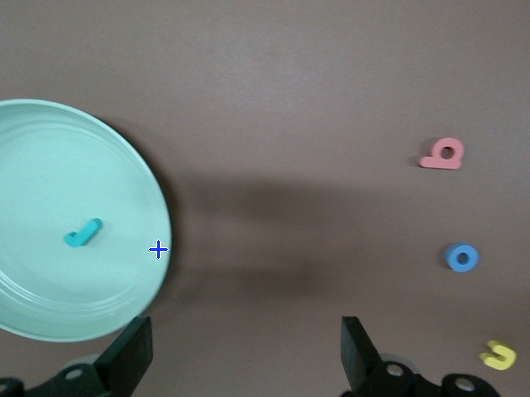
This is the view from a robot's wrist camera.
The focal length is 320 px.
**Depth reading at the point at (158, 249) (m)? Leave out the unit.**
0.259

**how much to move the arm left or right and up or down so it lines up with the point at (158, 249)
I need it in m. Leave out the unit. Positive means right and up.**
-0.078, 0.016

